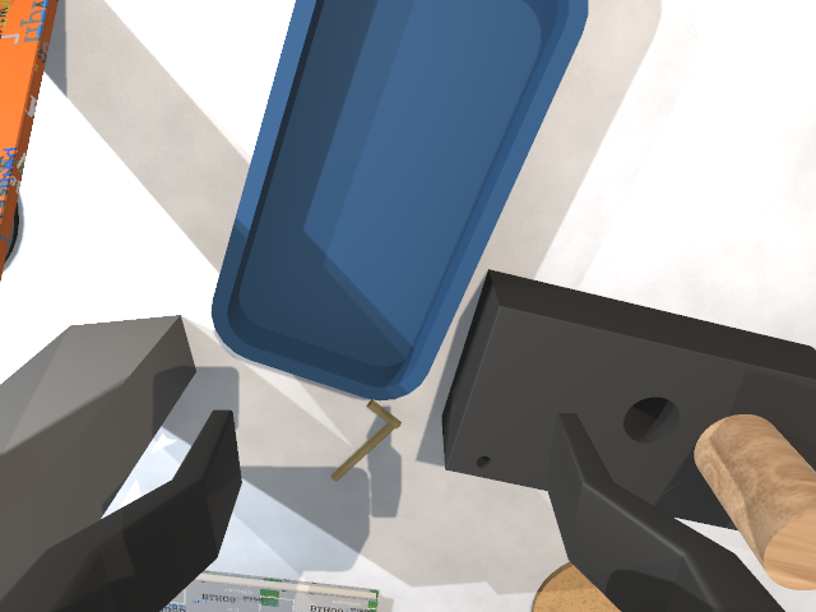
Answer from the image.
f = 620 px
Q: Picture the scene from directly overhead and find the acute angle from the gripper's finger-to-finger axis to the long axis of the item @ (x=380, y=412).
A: approximately 48°
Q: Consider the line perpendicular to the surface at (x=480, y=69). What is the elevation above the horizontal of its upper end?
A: approximately 90°
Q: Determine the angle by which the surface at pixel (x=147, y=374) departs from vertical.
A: approximately 0°
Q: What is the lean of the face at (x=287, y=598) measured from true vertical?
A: approximately 88°
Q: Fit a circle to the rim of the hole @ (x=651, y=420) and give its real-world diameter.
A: approximately 26 millimetres
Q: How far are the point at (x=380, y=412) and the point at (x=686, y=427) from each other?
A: approximately 153 millimetres
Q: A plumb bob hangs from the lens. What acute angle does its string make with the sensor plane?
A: approximately 66°
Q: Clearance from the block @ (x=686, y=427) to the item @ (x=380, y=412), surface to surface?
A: approximately 22 millimetres
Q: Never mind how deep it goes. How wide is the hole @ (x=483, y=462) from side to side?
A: approximately 7 millimetres
